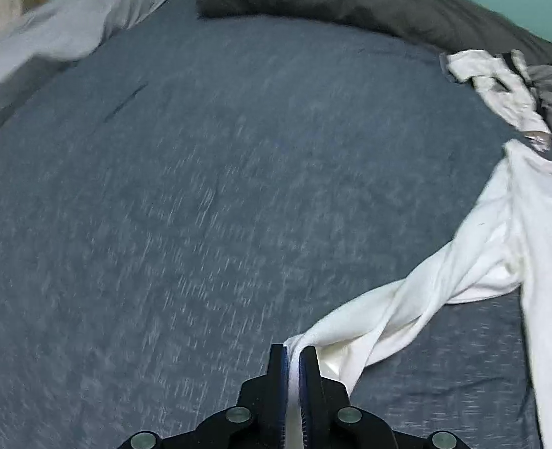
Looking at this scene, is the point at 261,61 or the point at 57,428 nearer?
the point at 57,428

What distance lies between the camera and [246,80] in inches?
18.50

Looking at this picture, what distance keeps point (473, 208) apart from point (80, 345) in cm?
44.8

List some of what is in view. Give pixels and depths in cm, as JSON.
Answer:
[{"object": "crumpled white garment", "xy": [496, 86], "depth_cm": 52.2}, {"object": "bed", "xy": [189, 191], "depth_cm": 30.9}]

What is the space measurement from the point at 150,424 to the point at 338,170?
31.1 cm

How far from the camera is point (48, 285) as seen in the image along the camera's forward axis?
0.757 feet

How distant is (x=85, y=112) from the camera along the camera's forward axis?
1.346ft

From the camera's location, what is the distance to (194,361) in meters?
0.208

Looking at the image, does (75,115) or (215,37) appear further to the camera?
(215,37)

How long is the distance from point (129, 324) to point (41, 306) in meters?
0.102

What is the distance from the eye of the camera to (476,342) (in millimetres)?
231

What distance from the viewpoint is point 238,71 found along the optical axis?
492mm

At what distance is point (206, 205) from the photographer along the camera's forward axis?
11.76 inches

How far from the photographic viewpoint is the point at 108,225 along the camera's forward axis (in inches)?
10.90

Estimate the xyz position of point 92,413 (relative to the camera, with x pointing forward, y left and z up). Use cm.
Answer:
(17.1, 14.5, -13.7)

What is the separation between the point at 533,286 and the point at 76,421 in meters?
0.469

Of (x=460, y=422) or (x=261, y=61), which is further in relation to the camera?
(x=261, y=61)

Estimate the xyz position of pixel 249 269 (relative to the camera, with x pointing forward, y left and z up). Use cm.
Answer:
(25.8, 2.3, -3.8)
